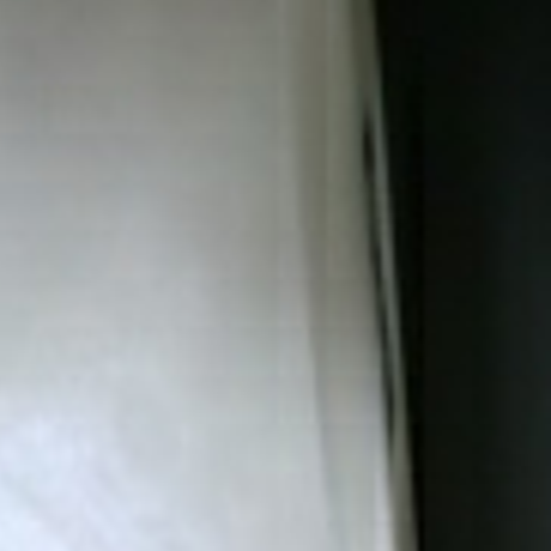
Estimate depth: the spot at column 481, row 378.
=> 0.119 meters
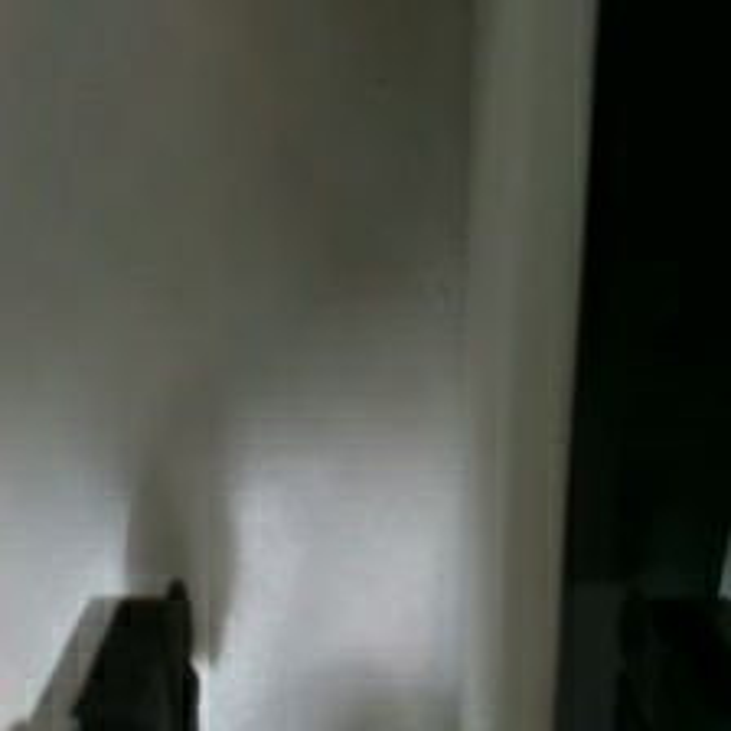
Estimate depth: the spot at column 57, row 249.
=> 0.079 meters
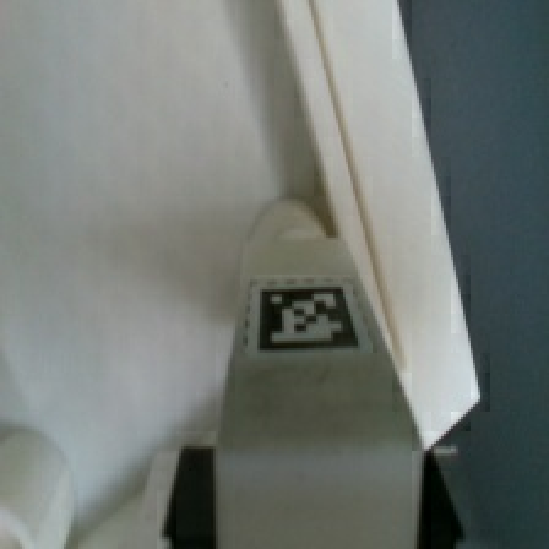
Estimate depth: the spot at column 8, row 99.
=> 0.128 meters
